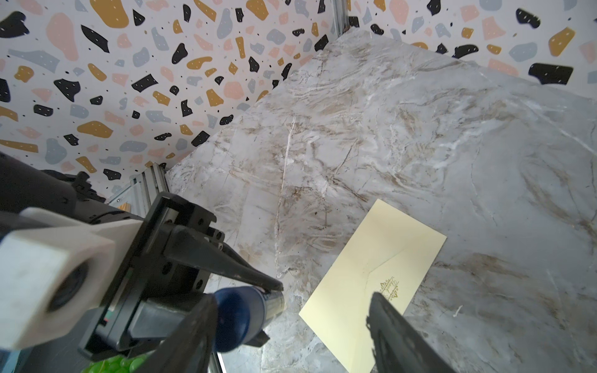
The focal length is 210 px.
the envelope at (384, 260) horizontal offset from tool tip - right by 140 mm
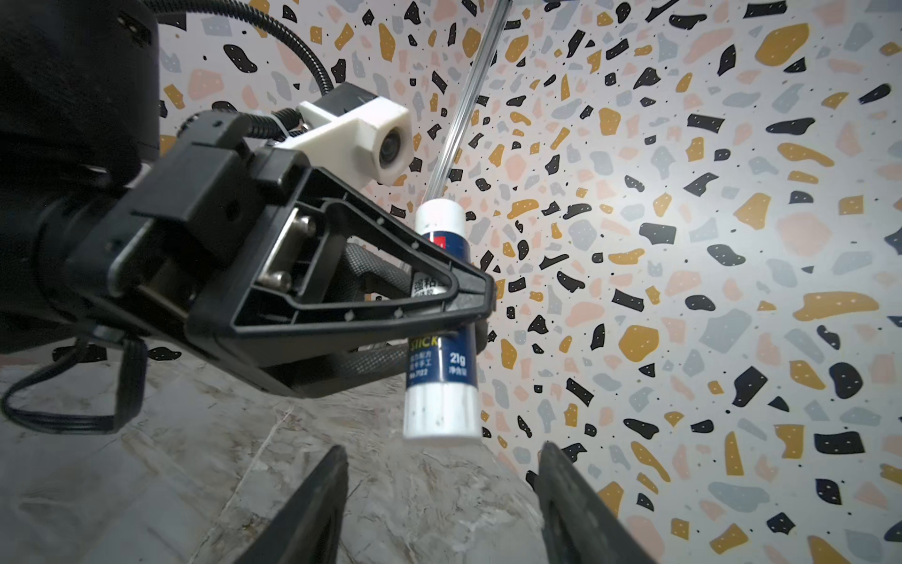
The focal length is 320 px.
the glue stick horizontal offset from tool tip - right by 1 mm
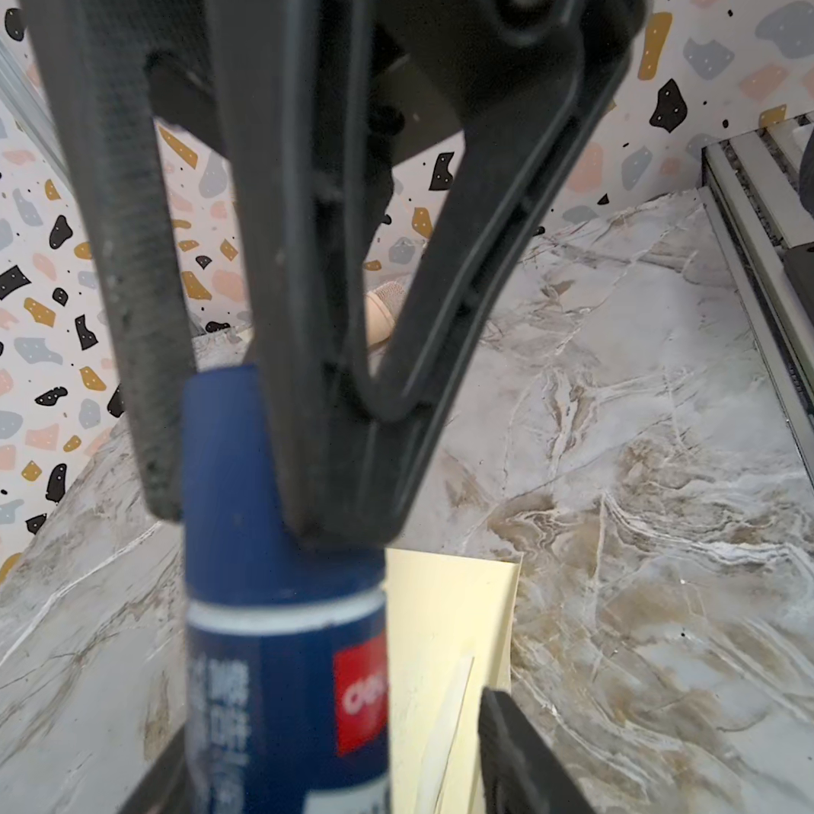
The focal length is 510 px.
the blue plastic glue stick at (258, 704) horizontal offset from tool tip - left by 10 mm
